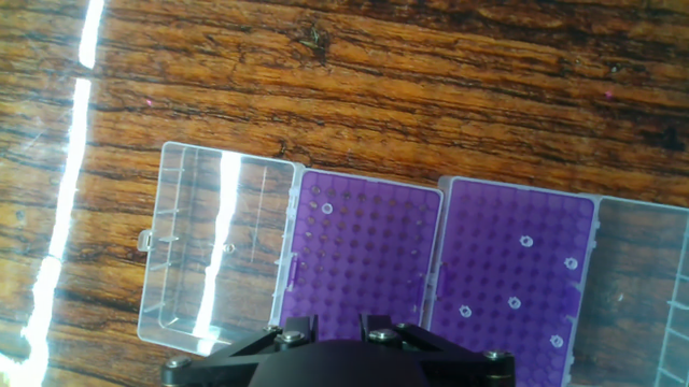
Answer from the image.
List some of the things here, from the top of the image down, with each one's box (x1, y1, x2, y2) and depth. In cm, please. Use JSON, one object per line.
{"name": "purple pipette tip box", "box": [281, 170, 442, 340], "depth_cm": 27.8}
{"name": "purple pipette tip box", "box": [430, 177, 595, 386], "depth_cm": 27.5}

